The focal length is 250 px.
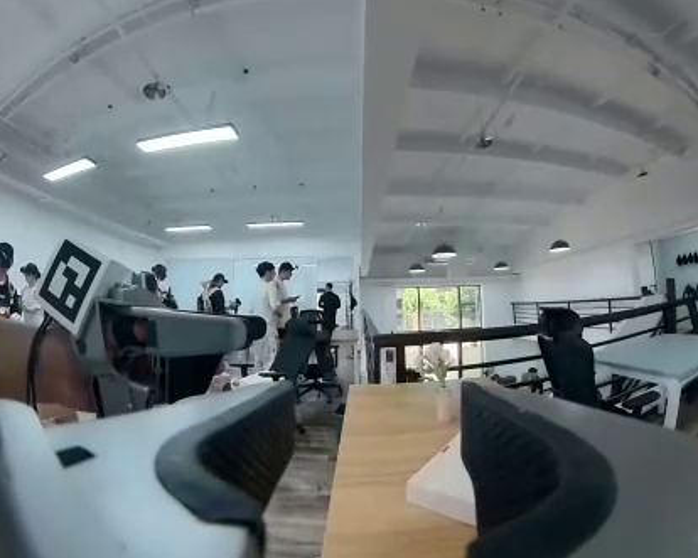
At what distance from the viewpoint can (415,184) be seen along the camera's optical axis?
5.03 m

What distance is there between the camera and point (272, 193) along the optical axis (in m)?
5.49

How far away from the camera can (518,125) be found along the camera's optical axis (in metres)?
2.93

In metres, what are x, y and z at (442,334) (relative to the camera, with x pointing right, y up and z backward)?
(0.593, -0.363, -1.545)

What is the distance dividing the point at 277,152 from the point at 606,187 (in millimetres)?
7177

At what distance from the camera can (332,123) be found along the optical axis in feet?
10.61

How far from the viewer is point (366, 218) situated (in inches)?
108.01

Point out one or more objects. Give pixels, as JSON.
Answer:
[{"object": "box", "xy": [444, 479]}]

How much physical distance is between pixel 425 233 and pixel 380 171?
4.86m

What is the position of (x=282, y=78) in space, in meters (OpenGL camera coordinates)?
(-0.813, 2.258, -2.389)

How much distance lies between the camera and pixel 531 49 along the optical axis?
5.183 ft

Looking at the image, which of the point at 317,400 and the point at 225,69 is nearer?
the point at 225,69

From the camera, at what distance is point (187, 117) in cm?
285.9

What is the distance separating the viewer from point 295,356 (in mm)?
2349

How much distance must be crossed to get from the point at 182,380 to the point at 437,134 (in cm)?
425.1

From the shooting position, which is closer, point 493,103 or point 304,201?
point 493,103

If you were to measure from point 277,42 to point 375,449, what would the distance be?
317.6 cm

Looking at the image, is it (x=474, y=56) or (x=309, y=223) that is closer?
(x=474, y=56)
